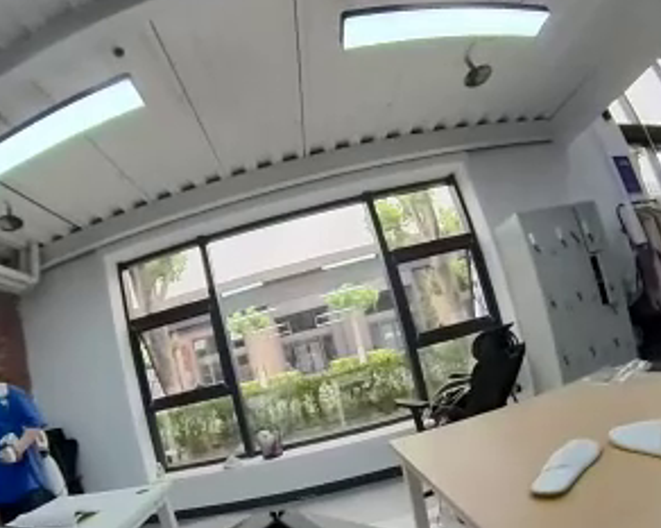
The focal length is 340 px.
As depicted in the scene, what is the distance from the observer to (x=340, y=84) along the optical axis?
7.605ft

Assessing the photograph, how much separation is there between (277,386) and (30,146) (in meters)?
2.506

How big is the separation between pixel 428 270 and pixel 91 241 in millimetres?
3162

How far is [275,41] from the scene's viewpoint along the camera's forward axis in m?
1.817

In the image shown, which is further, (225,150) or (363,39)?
(225,150)

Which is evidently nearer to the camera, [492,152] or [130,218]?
[130,218]

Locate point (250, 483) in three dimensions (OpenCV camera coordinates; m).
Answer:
(-0.620, 1.745, 2.288)

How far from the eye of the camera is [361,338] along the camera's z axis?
3.005 meters

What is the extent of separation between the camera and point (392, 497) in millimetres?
2006

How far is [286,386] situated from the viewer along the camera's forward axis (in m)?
2.839

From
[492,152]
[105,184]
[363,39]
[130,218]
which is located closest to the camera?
[363,39]

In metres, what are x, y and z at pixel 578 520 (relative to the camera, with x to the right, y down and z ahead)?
(0.411, 0.370, 0.385)

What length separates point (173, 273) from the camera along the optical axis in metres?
3.066

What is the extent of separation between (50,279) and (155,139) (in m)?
1.873

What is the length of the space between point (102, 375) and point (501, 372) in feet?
10.010

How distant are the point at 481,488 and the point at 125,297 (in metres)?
3.319

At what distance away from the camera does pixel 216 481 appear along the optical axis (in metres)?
2.274

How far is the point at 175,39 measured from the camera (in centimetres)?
156.4

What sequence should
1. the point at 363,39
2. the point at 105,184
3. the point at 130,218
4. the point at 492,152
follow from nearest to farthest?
1. the point at 363,39
2. the point at 105,184
3. the point at 130,218
4. the point at 492,152

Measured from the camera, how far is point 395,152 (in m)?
3.079

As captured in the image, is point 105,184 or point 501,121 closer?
point 105,184

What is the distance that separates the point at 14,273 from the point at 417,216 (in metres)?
3.745

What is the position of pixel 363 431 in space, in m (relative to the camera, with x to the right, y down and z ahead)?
(0.320, 1.449, 2.744)
